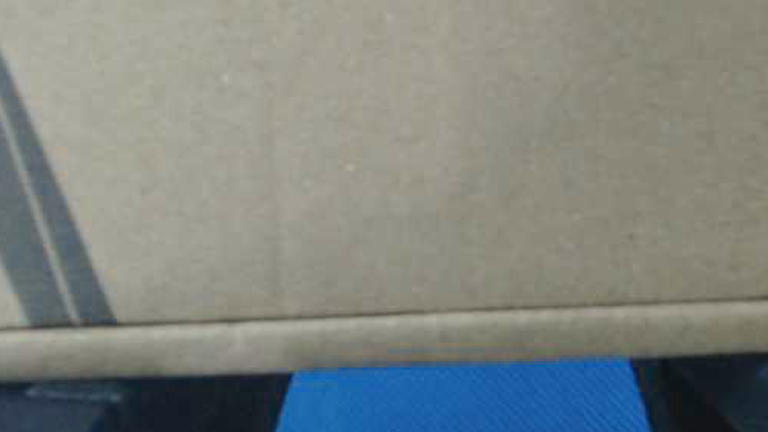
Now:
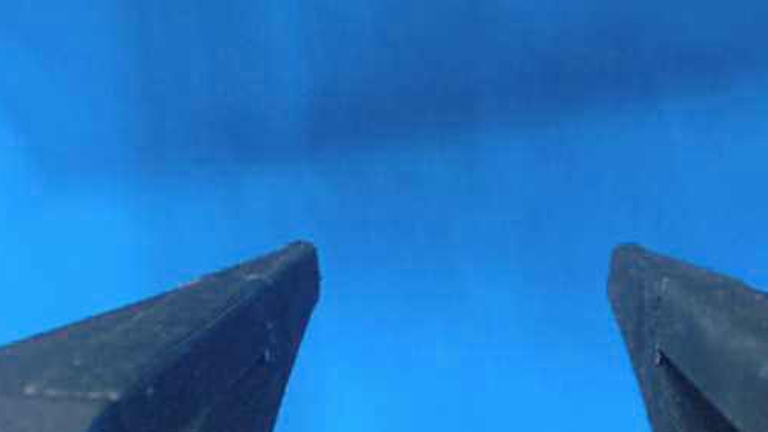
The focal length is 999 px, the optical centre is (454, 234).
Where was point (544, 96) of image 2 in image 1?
out of view
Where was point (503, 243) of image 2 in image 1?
out of view
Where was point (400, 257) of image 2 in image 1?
out of view
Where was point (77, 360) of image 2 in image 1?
on the gripper
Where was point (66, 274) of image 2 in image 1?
out of view
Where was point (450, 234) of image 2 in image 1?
out of view
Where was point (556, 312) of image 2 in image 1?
out of view
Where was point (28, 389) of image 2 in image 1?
on the gripper
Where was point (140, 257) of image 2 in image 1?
out of view
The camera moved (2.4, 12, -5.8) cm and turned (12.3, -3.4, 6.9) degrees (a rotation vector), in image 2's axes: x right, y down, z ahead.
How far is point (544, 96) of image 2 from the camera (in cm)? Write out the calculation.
Same point in image 1: out of view, so can't triangulate
Depth ≈ 24.1 cm
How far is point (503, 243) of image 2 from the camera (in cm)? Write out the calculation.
Same point in image 1: out of view, so can't triangulate
Depth ≈ 24.1 cm
